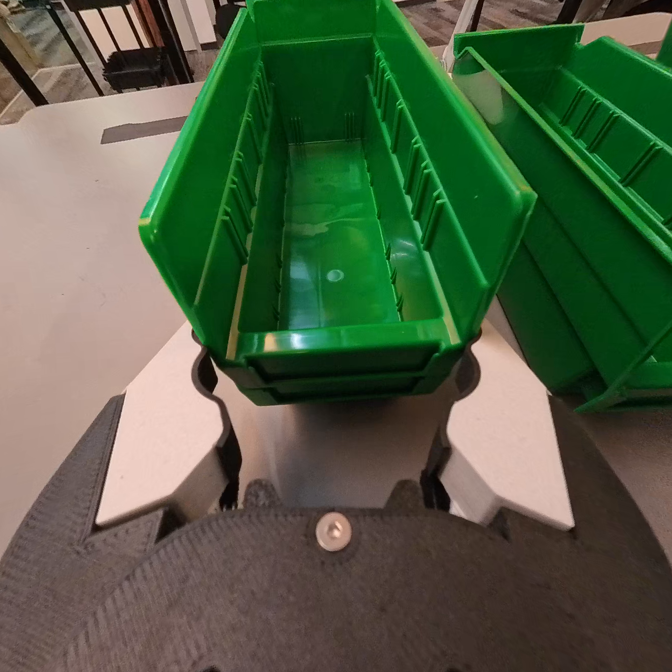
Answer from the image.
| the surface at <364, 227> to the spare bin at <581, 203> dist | 124 mm. |
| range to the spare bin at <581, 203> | 126 mm. |
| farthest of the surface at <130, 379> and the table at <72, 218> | The table at <72, 218>. |
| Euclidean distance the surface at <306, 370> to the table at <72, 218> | 349 mm. |
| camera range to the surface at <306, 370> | 118 mm. |
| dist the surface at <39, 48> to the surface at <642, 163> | 5104 mm. |
